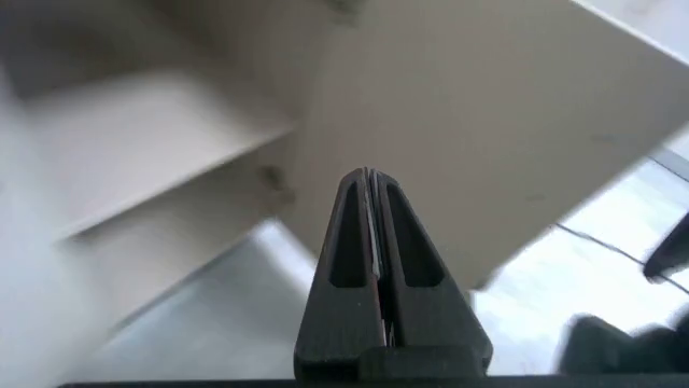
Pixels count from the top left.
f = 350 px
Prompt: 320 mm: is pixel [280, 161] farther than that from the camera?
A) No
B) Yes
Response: B

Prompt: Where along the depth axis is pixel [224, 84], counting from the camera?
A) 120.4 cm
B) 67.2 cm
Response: B

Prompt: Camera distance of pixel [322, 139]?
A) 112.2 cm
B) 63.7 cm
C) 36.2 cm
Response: B

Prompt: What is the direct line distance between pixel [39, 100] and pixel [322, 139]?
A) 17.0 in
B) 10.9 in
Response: A

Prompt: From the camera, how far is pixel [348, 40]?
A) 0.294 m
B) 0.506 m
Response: B

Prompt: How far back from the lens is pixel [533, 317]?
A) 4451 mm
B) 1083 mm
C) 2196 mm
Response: B

